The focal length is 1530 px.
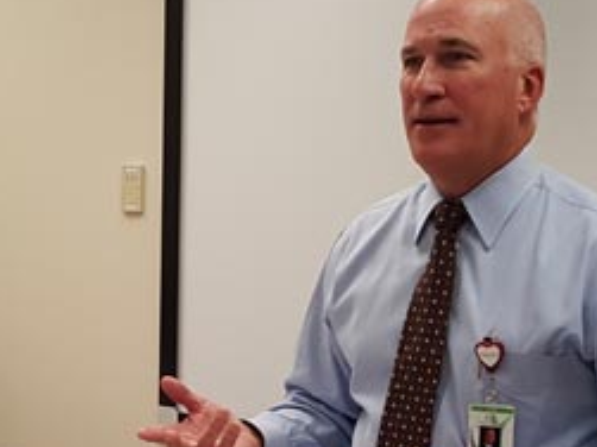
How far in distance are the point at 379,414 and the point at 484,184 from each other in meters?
0.35

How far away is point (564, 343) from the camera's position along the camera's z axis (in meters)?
2.01

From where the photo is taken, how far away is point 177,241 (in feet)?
13.4

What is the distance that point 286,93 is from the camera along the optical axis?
12.6 ft

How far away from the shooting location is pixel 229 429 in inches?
81.3

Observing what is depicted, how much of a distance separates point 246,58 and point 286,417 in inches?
71.4

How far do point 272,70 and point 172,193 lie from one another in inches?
18.3

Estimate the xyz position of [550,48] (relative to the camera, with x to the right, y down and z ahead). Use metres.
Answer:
(0.54, -0.37, 3.35)

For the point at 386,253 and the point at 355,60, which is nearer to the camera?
the point at 386,253

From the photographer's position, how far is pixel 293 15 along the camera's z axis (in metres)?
3.84

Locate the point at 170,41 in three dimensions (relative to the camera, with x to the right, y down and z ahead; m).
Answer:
(-0.34, -0.48, 4.10)

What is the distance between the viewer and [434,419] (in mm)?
2075

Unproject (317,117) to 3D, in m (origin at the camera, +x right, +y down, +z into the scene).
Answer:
(0.05, -0.26, 3.78)

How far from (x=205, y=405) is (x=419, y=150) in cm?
46

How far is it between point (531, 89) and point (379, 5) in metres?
1.56

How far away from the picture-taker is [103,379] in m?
4.32

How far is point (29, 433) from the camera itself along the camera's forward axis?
4528 mm

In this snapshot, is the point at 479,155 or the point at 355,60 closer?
the point at 479,155

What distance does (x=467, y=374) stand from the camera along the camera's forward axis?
2.07 m

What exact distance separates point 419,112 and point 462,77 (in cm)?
8
